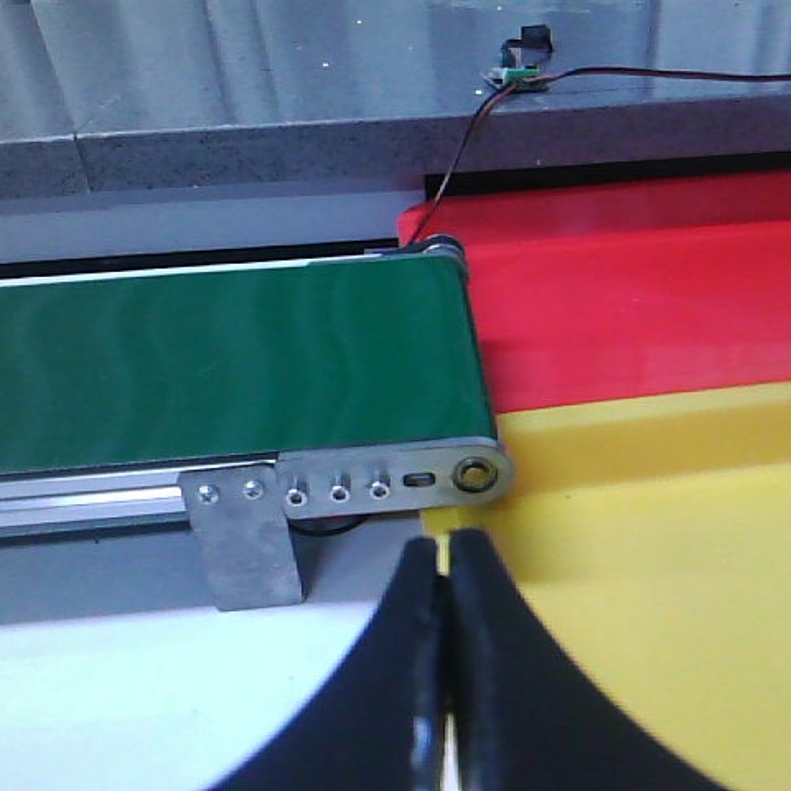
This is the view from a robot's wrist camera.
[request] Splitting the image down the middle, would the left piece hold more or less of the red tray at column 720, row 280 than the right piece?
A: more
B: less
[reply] B
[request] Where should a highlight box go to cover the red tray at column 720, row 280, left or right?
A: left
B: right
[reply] B
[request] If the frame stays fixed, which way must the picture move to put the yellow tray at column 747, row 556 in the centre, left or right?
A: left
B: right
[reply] A
